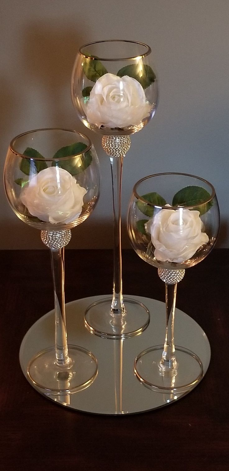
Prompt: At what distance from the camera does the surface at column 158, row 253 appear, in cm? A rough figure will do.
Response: 96 cm

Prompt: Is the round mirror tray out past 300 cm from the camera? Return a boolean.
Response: False

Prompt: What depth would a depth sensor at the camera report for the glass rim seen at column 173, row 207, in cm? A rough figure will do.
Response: 94 cm

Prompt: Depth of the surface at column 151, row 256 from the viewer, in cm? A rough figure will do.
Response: 97 cm

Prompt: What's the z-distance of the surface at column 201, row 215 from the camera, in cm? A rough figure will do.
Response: 95 cm

